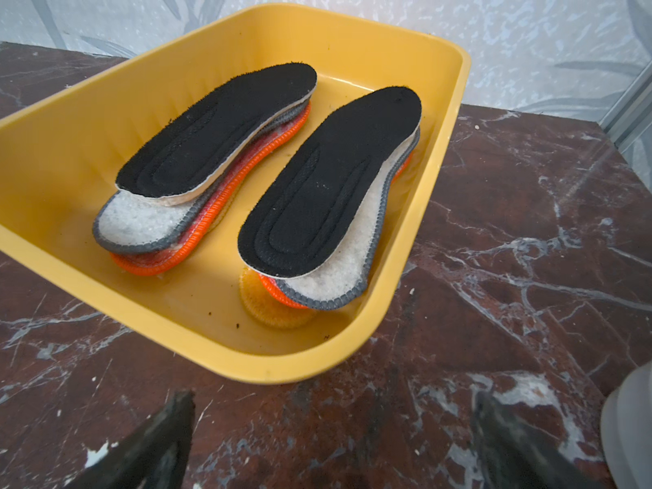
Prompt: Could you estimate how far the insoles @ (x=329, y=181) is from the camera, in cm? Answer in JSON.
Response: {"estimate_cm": 20.1}

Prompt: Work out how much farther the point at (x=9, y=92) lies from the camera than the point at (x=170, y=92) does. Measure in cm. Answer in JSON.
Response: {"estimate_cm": 7.1}

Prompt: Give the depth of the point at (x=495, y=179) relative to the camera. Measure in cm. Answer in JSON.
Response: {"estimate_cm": 27.5}

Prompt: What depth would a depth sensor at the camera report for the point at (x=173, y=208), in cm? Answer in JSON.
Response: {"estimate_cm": 19.3}

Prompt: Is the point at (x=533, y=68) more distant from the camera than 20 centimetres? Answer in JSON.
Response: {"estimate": true}

